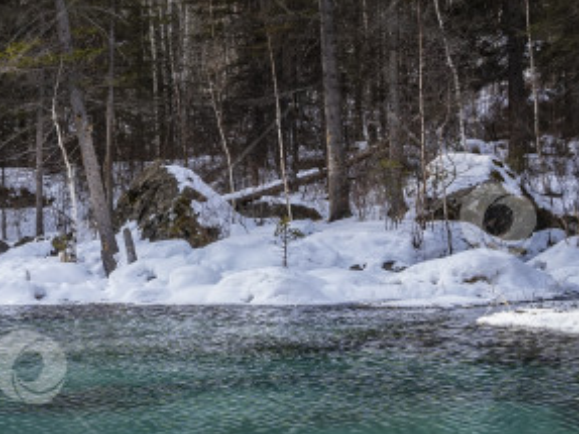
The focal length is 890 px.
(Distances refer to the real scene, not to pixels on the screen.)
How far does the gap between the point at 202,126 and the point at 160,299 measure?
18930 millimetres

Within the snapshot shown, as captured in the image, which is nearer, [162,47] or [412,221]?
[412,221]

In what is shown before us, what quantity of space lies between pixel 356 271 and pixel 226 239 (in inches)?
141

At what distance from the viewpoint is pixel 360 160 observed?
92.6 feet

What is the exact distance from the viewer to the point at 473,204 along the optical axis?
21.2 metres

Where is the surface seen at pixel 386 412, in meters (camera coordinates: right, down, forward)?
(0.84, 1.77, 8.21)

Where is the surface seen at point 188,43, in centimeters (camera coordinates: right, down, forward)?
(-435, -735, 3765)

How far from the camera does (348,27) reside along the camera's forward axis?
30072 mm

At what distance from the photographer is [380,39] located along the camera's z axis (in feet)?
92.9

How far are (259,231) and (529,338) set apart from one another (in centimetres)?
1074

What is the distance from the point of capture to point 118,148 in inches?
1331

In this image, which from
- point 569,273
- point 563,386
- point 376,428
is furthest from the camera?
point 569,273

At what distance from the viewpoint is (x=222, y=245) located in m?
20.6

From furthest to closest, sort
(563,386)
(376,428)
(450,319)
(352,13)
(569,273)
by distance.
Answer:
(352,13), (569,273), (450,319), (563,386), (376,428)

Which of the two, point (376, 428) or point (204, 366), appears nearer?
point (376, 428)

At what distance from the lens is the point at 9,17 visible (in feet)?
69.5

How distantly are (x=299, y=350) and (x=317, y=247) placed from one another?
8782 mm

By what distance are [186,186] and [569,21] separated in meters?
11.8

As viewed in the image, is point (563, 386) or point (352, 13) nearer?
point (563, 386)

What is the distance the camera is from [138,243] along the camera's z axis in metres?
21.8

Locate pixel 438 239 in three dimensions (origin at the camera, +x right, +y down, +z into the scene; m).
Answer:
(3.22, 0.51, 20.58)

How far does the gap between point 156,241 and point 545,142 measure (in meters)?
16.1

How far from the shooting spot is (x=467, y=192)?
2146cm
